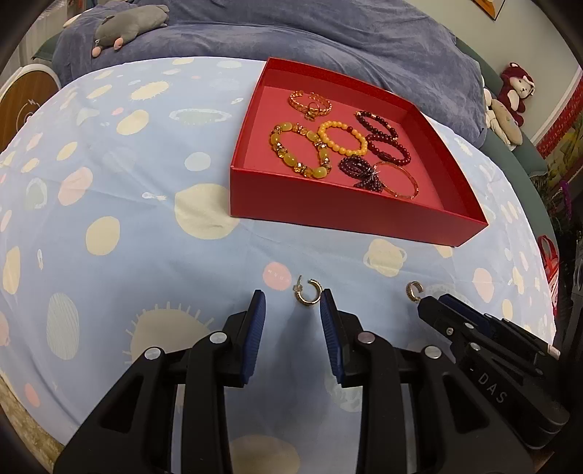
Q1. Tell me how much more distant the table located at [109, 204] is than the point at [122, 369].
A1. Approx. 0.048 metres.

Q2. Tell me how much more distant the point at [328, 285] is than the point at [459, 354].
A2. Approx. 0.061 metres.

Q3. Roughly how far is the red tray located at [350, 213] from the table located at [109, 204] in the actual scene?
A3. Approx. 0.189 metres.

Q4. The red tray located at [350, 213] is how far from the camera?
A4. Approx. 0.152 metres.

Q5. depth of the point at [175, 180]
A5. Approx. 0.161 metres.

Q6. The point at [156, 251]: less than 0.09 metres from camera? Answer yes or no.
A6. No.

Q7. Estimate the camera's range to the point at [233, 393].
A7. Approx. 0.103 metres.

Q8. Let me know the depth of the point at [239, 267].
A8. Approx. 0.141 metres.

